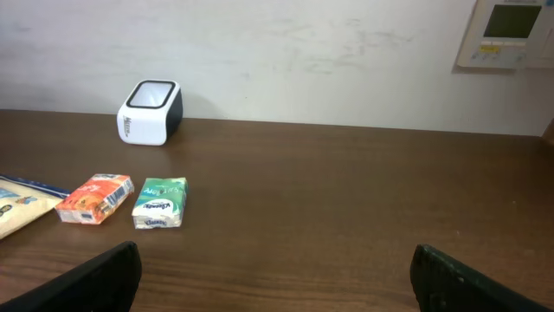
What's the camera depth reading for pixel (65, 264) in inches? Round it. 11 inches
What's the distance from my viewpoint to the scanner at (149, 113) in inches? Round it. 19 inches
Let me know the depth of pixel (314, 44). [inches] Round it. 22 inches
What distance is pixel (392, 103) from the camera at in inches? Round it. 24 inches
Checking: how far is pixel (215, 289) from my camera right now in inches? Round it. 11 inches
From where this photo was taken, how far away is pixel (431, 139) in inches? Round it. 23 inches
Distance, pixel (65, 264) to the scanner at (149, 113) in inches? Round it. 11 inches
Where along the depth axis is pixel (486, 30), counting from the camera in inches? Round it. 21 inches
